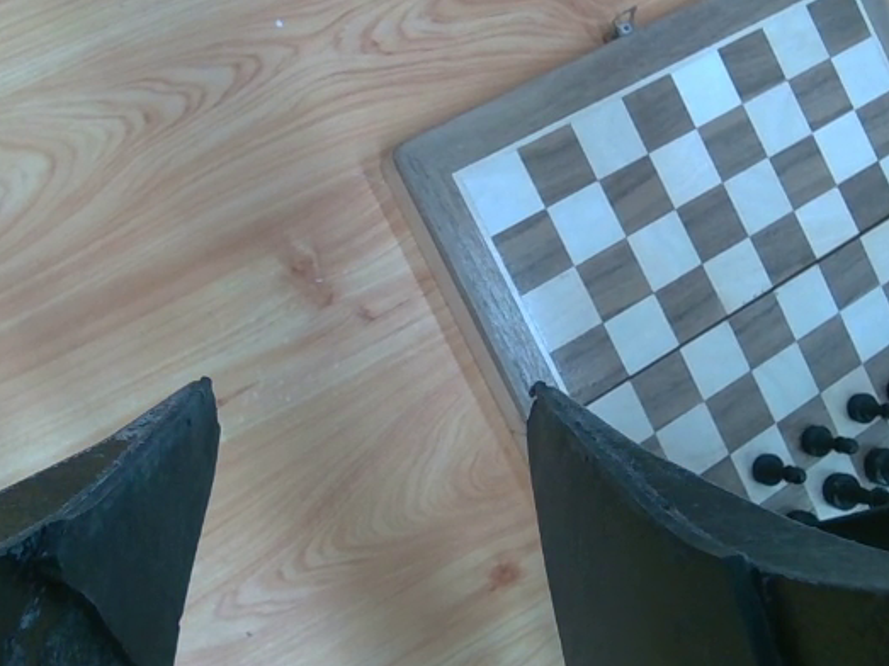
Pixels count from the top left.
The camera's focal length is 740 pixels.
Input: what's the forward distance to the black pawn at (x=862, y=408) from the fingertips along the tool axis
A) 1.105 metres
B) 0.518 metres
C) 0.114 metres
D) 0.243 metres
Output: C)
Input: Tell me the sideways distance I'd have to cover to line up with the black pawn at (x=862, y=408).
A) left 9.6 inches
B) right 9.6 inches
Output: B)
